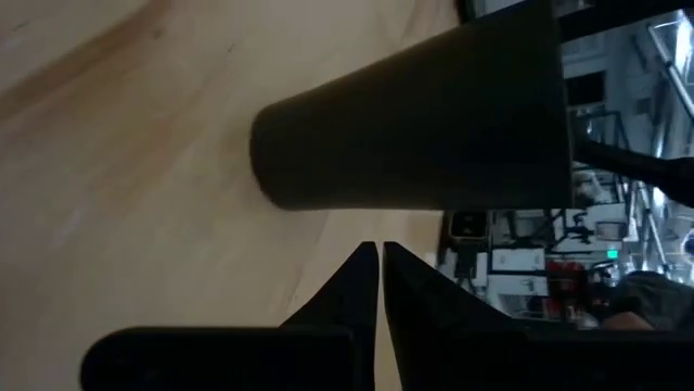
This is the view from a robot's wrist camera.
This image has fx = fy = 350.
**Question:** left/right + up/down from the tool axis to the black cup
A rough figure will do. Tell me briefly.
**Answer:** 13 millimetres to the right and 36 millimetres up.

**Question:** From this vantage point, how far off is the black cup? A rough figure will do. Tell me briefly.
**Answer:** 120 millimetres, roughly.

